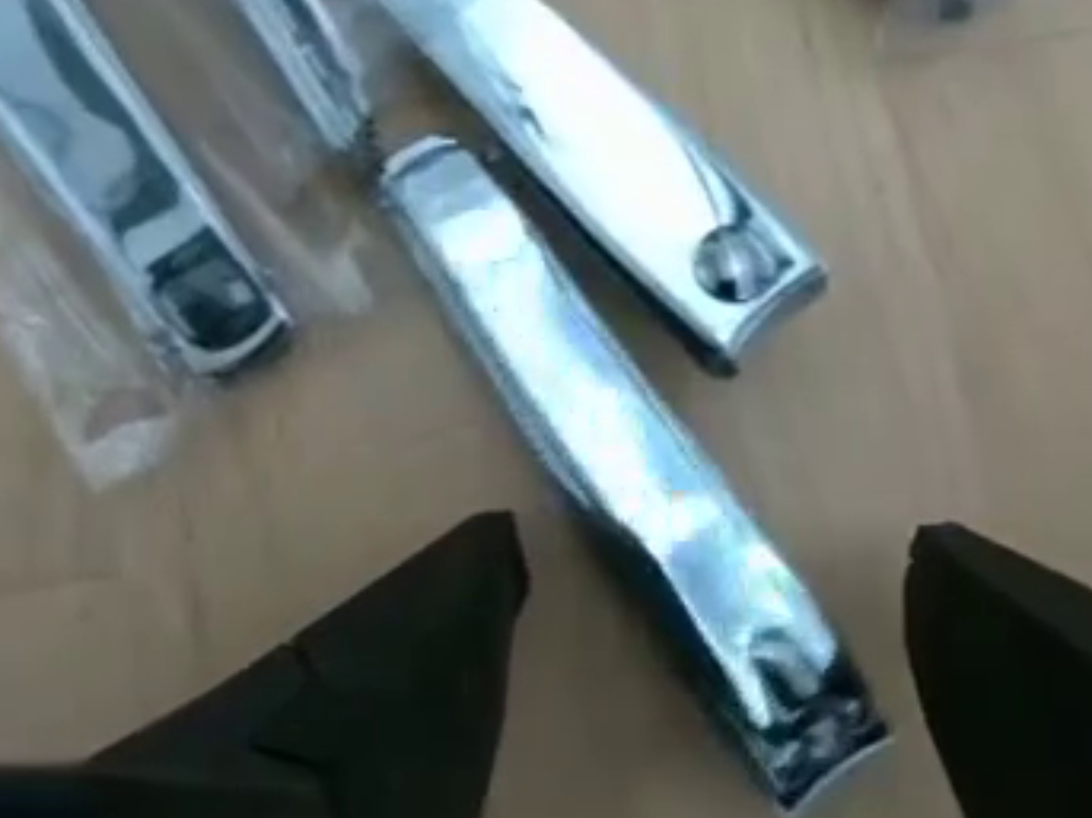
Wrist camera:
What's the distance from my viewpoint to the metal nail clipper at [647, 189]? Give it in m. 0.098m or so.
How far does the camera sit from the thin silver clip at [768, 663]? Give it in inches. Roughly 3.8in from the viewpoint.
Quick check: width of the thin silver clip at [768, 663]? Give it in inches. That'd be about 0.5in.
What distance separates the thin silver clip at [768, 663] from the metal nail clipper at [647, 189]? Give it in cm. roughly 4.6cm
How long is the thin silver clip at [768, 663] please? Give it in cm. I'd guess 7.3cm.
